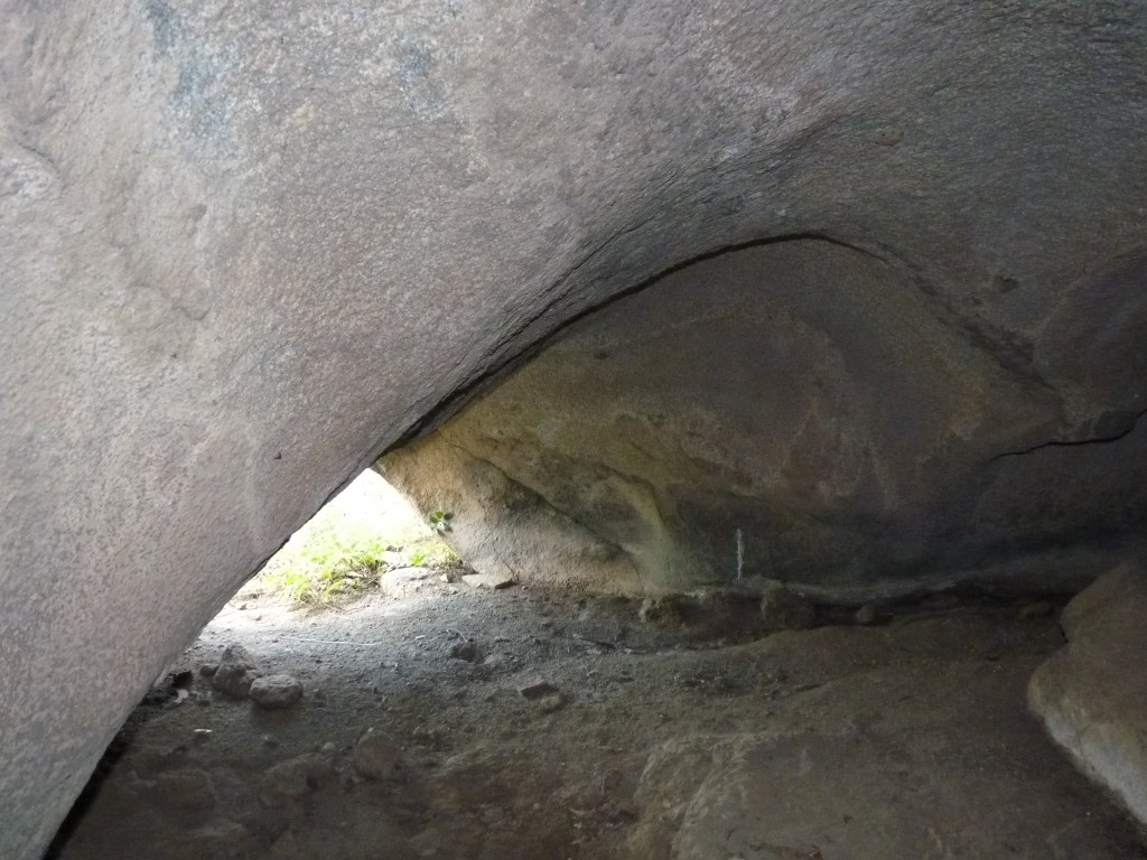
Prompt: Checking: how far is the weathered rock at pixel x=294, y=778 from my camera right now?
(1) 6.99 m
(2) 1.87 m
(3) 0.97 m
(4) 3.62 m
Response: 4

Prompt: Tell me the depth offset from the point at x=259, y=361 to the point at x=964, y=407.
(1) 2.41 m
(2) 1.14 m
Response: 2

Prompt: depth from camera for the point at x=1050, y=162
(1) 1.86 m
(2) 3.33 m
Response: 2

